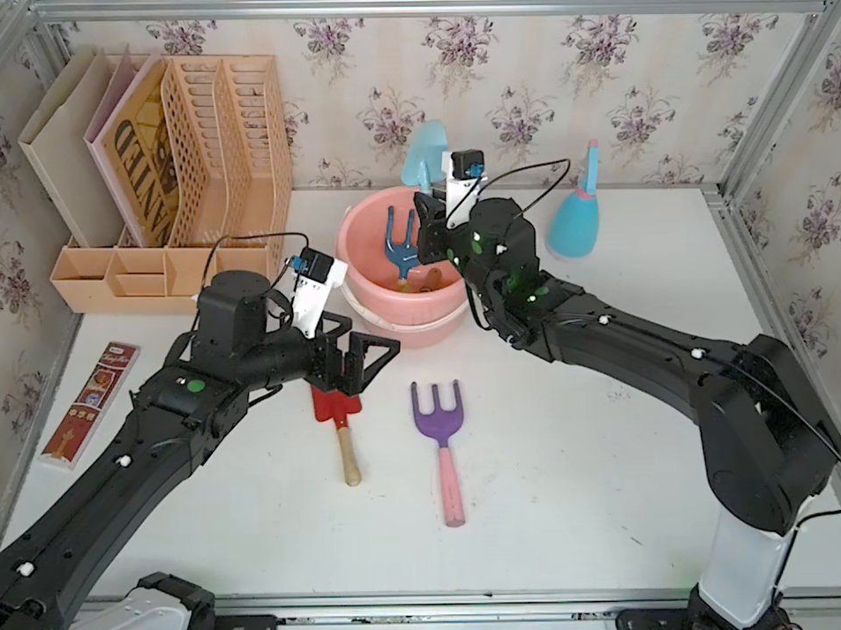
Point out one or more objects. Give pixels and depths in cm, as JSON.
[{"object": "yellow vintage magazine", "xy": [138, 153], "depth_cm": 97.0}, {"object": "purple fork pink handle", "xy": [439, 423], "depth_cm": 91.5}, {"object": "beige folder", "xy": [55, 141], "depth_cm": 86.9}, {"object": "aluminium frame", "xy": [784, 303], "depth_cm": 112.7}]
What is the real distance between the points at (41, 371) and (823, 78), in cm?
132.4
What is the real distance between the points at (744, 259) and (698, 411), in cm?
77.9
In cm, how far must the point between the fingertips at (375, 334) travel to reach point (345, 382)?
9.9
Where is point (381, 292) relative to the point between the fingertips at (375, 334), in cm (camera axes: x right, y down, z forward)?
0.4, -4.5, 8.8
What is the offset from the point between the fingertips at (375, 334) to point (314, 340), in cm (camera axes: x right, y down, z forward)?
-6.1, -0.6, -8.4
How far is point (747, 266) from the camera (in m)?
1.15
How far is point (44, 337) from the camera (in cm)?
101.6
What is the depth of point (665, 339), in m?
0.56
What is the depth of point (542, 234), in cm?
115.2
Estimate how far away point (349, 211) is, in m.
0.96
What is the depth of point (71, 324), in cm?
107.2
